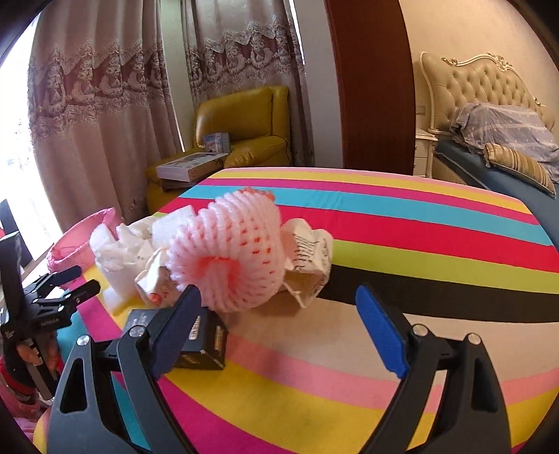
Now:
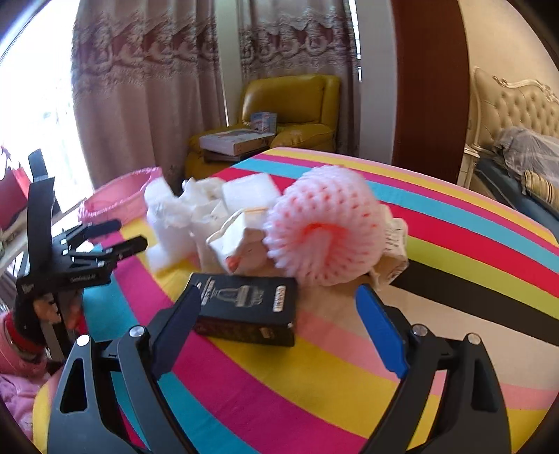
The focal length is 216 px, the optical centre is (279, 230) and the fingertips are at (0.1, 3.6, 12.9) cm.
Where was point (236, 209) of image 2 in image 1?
[156, 248]
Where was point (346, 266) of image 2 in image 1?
[250, 293]
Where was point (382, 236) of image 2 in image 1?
[282, 257]
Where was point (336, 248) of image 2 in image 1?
[237, 277]
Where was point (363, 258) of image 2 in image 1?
[263, 283]
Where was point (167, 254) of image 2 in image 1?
[119, 294]
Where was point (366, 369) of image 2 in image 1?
[295, 387]
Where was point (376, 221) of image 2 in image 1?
[268, 244]
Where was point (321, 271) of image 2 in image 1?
[227, 299]
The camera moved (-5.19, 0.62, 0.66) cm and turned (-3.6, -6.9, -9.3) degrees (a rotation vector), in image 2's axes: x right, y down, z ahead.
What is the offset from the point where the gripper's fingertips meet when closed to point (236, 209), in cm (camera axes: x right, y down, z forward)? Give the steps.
Match in image 1: (156, 248)
Lens distortion: too large to triangulate
Depth by eye ≈ 18.8 cm
Right of the camera = (x − centre x) × depth ÷ focal length = (236 − 279) × 18.8 ÷ 216 = -3.7 cm
Down from the camera = (y − centre y) × depth ÷ focal length = (209 − 230) × 18.8 ÷ 216 = -1.8 cm
Offset = (right, down, depth) − fingertips = (-3.7, -1.8, 18.8) − (0.1, 3.6, 12.9) = (-3.8, -5.4, 5.9) cm
If I closed now, would that point be between the fingertips? no
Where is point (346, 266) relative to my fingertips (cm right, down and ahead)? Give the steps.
Match in image 1: (250, 293)
Lens distortion: small
With the camera's turn undone = (250, 293) rotated by (3.6, 6.9, 9.3) degrees = (268, 275)
Shift in x = 268 − 346 = -78 px
Pixels from centre = 268 − 279 = -11 px
Depth = (focal length × move right − pixels from centre × move ahead) ÷ shift = (216 × (-5.19) − (-11) × 0.66) ÷ (-78) = (-1121.04 − (-7.26)) ÷ (-78) = -1113.78 ÷ (-78) = 14.3 cm
Right of the camera ≈ 4.6 cm
Down from the camera ≈ 2.5 cm
Offset = (right, down, depth) − fingertips = (4.6, 2.5, 14.3) − (0.1, 3.6, 12.9) = (4.5, -1.1, 1.4) cm
If I closed now, would that point be between the fingertips? no
